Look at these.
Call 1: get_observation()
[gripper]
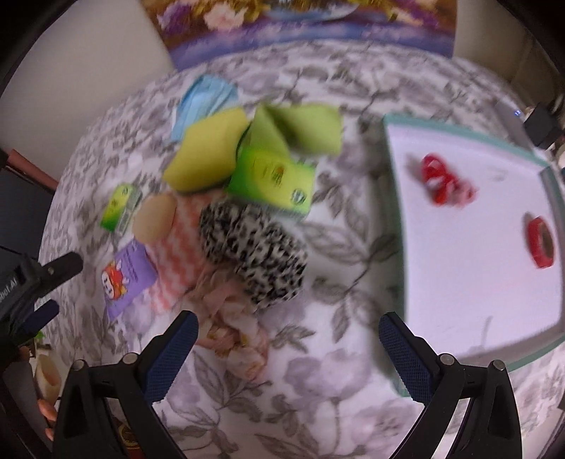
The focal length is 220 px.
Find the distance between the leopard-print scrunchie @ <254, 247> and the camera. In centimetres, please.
14.1
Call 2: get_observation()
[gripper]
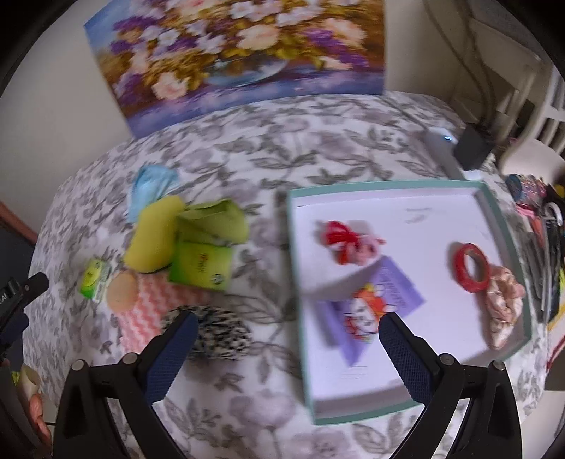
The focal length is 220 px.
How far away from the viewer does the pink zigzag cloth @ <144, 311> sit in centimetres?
19.9
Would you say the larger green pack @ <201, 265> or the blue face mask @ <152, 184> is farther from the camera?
blue face mask
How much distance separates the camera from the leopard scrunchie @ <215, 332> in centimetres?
17.9
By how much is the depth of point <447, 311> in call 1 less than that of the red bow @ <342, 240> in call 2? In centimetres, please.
7.0
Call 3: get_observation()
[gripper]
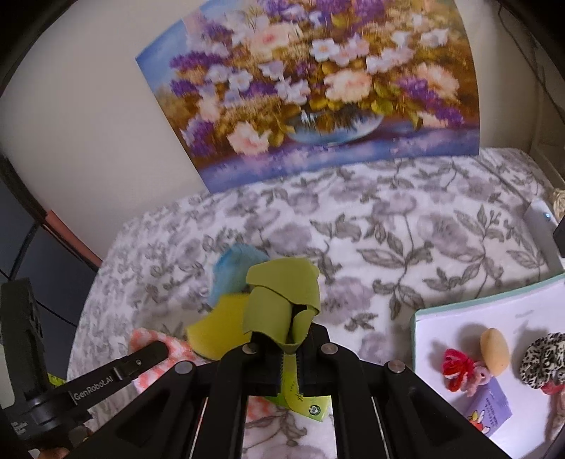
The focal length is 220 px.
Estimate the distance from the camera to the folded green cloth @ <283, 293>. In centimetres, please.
9.9
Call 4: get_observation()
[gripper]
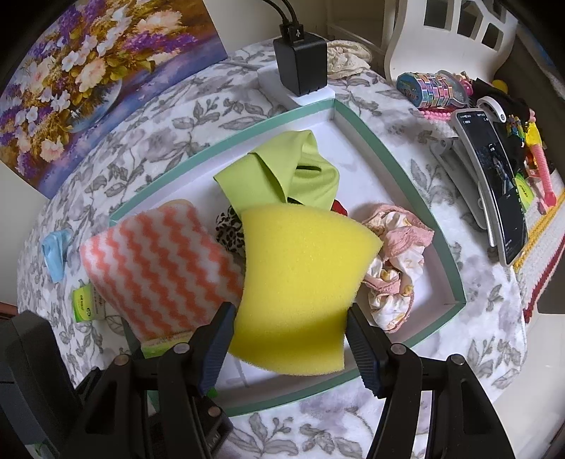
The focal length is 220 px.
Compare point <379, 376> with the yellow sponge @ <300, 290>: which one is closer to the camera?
point <379, 376>
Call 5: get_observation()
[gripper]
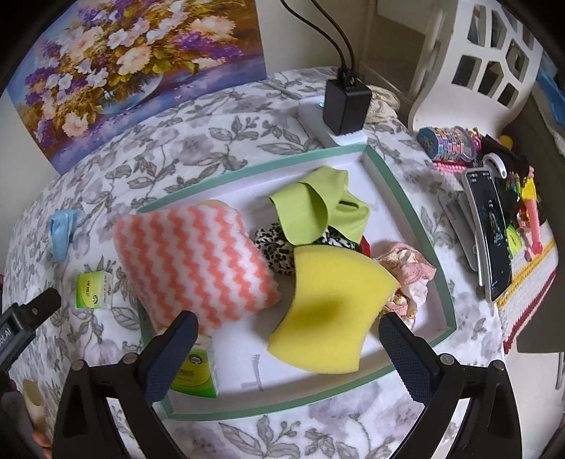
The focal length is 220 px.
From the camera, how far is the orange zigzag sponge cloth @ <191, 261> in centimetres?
15.8
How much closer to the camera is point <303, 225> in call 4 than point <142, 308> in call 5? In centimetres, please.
6.2
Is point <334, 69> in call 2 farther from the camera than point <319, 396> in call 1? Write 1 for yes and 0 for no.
1
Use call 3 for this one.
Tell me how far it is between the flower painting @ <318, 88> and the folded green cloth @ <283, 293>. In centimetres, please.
32.6
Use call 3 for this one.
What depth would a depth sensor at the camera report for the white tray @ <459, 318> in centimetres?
16.2
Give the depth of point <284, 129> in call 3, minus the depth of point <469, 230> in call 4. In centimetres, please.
17.7
